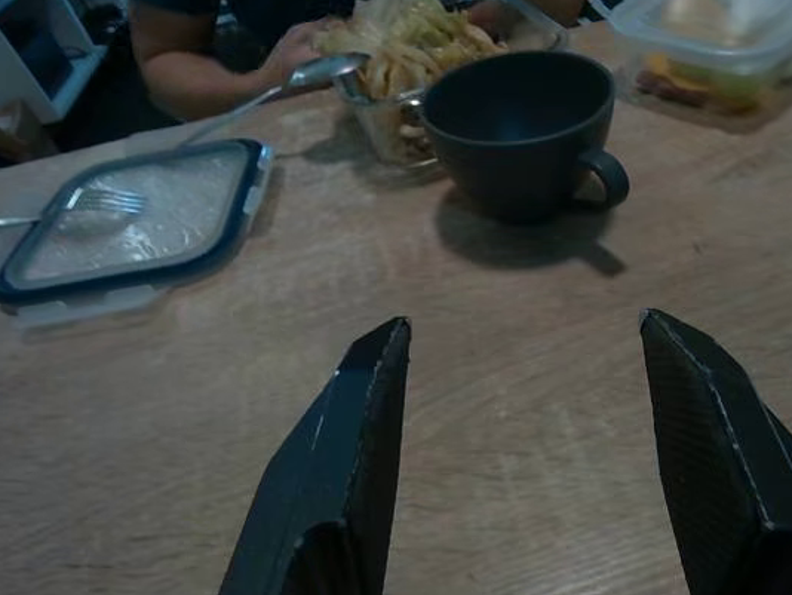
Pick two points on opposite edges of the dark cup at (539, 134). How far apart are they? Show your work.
Real size: about 8.1 cm
Endpoints: (437, 151), (608, 123)
Apparent size = sqrt((608 - 437)^2 + (151 - 123)^2) = 173 px
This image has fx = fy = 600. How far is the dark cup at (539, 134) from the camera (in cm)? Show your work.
Depth = focal length * real size / apparent size = 600 * 8.1 / 173 = 28.1 cm
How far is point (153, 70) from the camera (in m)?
0.656
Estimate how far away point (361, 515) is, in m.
0.067
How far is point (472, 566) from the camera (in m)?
0.197
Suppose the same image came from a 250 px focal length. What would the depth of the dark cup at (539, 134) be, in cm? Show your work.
Depth = focal length * real size / apparent size = 250 * 8.1 / 173 = 11.7 cm
